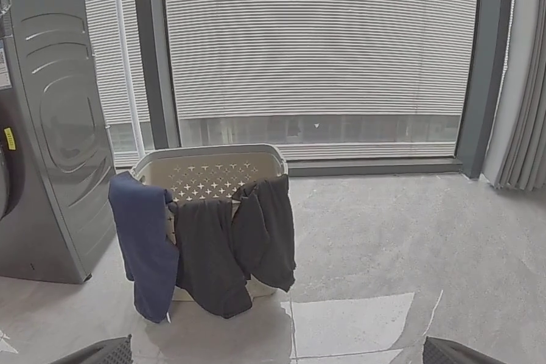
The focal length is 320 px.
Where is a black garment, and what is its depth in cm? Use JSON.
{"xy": [262, 226], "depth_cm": 63.6}
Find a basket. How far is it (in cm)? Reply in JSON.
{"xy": [189, 171], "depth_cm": 88.6}
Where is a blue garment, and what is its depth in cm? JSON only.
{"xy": [140, 207], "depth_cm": 62.1}
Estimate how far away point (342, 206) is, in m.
1.228
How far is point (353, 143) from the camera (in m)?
1.502
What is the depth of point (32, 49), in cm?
61.1
